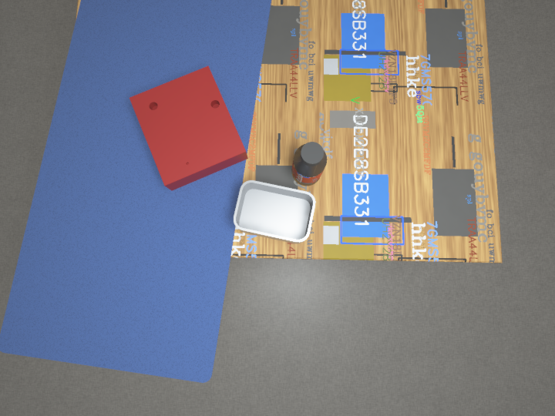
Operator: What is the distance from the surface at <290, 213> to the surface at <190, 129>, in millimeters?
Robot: 197
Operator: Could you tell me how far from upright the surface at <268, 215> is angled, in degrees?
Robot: 90
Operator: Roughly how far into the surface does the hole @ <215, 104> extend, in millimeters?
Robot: 14
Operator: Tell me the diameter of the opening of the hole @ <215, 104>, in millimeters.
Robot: 13
